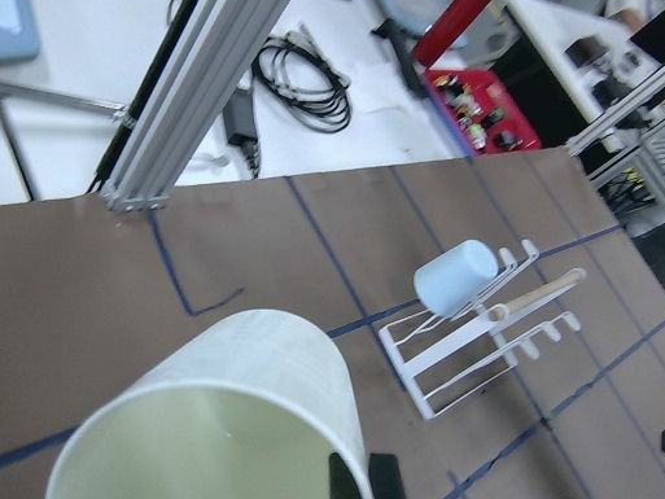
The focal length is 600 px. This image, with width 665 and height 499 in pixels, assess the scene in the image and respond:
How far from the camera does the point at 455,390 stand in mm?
829

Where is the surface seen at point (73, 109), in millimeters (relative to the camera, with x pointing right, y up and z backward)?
(-345, 186, -804)

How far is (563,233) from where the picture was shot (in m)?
1.28

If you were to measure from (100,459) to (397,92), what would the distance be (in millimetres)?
1261

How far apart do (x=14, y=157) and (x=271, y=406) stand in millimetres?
639

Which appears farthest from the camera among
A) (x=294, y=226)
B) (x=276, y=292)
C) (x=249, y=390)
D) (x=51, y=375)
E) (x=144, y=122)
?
(x=294, y=226)

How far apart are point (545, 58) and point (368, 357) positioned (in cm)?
171.5

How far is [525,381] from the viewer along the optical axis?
3.055 ft

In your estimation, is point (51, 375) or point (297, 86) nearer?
point (51, 375)

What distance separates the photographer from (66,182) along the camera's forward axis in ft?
2.42

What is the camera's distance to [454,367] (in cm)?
85.2

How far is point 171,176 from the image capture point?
653mm

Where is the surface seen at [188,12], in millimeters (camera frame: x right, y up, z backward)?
(-120, 197, -507)

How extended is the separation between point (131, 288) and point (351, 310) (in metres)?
0.29

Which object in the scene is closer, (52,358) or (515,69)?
(52,358)

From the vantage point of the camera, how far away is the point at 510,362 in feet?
3.06

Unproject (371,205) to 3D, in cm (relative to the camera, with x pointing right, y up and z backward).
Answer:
(6.1, 6.9, -94.3)

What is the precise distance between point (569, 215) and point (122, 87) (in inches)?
37.87

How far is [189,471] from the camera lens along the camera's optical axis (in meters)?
0.19

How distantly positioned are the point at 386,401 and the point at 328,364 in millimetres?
593

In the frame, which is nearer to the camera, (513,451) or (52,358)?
(52,358)

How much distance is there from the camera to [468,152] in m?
1.32

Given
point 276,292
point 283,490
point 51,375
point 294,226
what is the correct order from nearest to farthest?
point 283,490 → point 51,375 → point 276,292 → point 294,226
